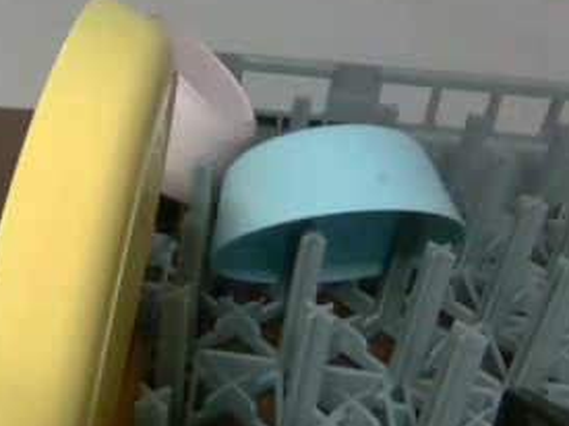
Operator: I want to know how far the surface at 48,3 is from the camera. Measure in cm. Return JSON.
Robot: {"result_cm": 53.0}
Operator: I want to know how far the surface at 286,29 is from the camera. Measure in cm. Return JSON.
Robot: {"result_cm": 57.7}
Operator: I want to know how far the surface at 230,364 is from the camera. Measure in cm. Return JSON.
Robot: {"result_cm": 32.9}
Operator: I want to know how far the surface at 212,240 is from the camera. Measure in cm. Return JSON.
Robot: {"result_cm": 33.3}
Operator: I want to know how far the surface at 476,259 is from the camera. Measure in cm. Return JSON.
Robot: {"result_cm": 44.4}
